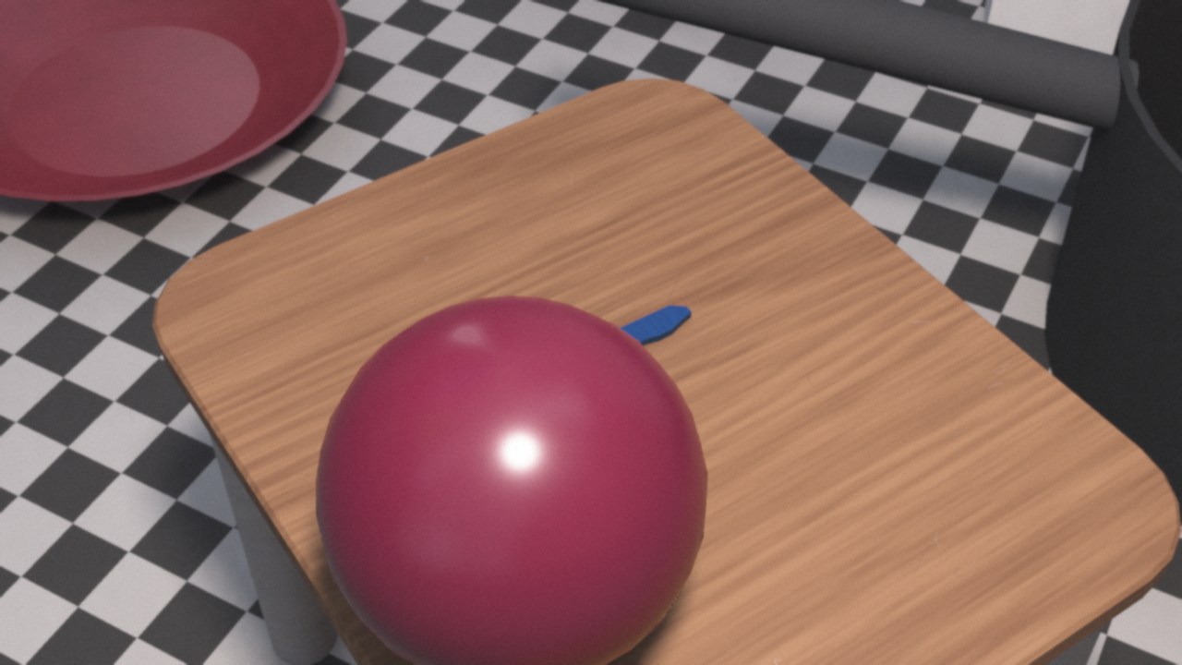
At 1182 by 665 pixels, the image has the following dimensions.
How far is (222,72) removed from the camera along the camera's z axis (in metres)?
0.62

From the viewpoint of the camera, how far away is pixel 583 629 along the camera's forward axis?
0.23 metres

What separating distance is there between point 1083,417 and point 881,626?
0.07 meters

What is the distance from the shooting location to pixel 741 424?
0.31 metres

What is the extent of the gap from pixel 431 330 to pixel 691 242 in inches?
4.71

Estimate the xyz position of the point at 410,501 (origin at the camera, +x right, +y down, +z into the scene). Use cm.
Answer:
(-2.7, 2.6, 22.4)

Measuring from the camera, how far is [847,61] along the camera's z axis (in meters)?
0.44

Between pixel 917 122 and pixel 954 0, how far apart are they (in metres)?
0.09

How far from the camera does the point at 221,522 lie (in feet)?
1.51

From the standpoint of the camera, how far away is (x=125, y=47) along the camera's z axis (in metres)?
0.63

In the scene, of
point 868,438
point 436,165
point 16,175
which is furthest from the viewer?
point 16,175

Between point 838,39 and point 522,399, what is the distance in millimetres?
242

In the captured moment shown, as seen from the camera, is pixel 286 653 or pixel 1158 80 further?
pixel 1158 80

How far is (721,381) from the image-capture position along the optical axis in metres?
0.32

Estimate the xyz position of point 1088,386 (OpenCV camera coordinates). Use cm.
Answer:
(16.0, 1.7, 47.5)

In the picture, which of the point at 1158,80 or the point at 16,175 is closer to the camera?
the point at 1158,80

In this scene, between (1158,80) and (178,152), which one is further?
(178,152)

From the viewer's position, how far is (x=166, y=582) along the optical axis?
0.45 m

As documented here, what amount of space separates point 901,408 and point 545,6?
0.39 metres

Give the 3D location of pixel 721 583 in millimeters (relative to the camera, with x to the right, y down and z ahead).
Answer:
(25, 48, 281)

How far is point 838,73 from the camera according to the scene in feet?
2.04

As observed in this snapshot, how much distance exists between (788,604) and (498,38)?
41.2 cm

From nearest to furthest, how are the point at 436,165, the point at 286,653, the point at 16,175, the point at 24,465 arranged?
the point at 436,165 < the point at 286,653 < the point at 24,465 < the point at 16,175
